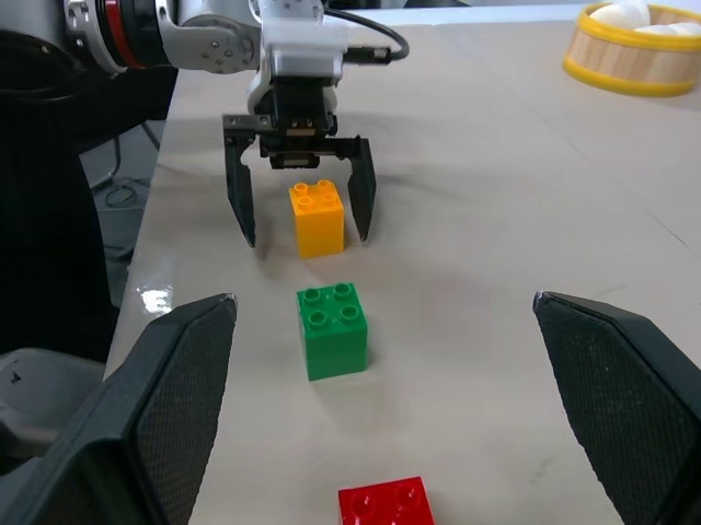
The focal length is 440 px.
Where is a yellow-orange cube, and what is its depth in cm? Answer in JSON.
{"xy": [318, 207], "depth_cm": 26.6}
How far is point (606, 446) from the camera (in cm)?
7.5
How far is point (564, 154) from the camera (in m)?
0.399
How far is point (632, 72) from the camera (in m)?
0.513
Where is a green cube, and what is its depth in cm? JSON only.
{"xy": [332, 319], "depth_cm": 20.3}
